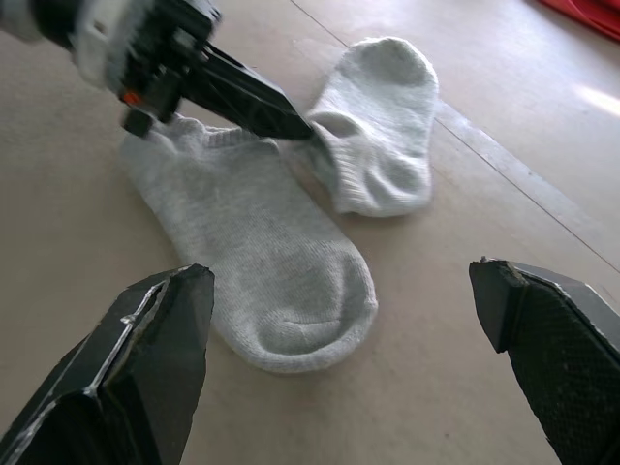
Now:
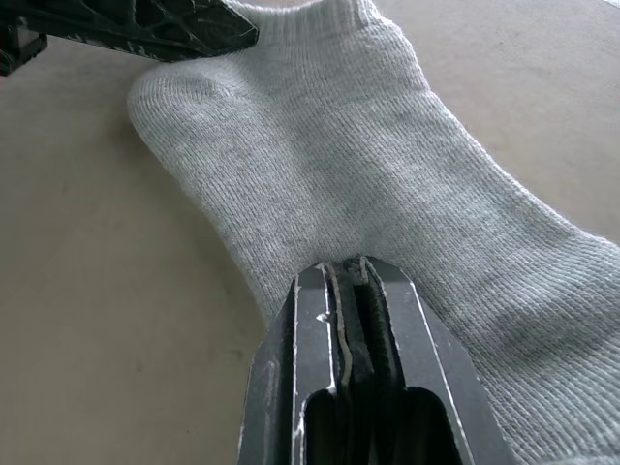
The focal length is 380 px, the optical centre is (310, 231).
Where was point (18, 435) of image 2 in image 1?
[12, 338]
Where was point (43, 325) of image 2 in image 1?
[36, 283]
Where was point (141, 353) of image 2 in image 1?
[93, 304]
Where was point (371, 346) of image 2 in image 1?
on the gripper
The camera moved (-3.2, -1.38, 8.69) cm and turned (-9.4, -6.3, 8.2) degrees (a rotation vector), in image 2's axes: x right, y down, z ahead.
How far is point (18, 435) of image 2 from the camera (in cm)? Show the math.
In image 1: (12, 338)
Lens distortion: small
With the camera's turn undone = (12, 338) rotated by (9.4, 6.3, -8.2) degrees = (95, 302)
Disparity in y = 302 - 435 = -133 px
Pixels from centre = 302 - 231 = 71 px
Depth = (focal length · move down - pixels from centre · move ahead) / disparity = (380 · (-1.38) - 71 · 8.69) / (-133) = (-524.4 - 616.99) / (-133) = -1141.39 / (-133) = 8.6 cm
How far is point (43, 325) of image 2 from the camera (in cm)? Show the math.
In image 1: (36, 283)
Lens distortion: small
With the camera's turn undone = (36, 283) rotated by (9.4, 6.3, -8.2) degrees = (104, 252)
Disparity in y = 252 - 325 = -73 px
Pixels from centre = 252 - 231 = 21 px
Depth = (focal length · move down - pixels from centre · move ahead) / disparity = (380 · (-1.38) - 21 · 8.69) / (-73) = (-524.4 - 182.49) / (-73) = -706.89 / (-73) = 9.7 cm
